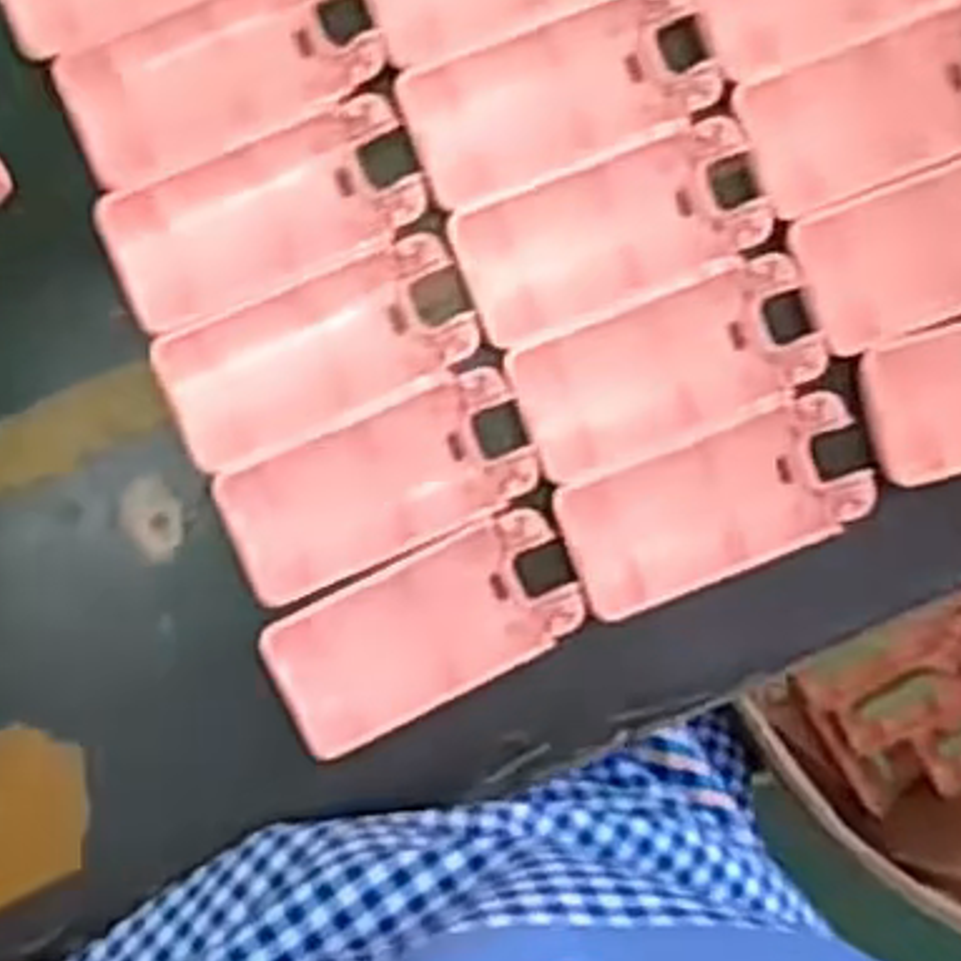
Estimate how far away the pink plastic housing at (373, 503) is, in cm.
45.4
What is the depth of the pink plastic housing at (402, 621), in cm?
45.6
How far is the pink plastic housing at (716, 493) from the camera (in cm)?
45.9
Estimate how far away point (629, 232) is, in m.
0.448
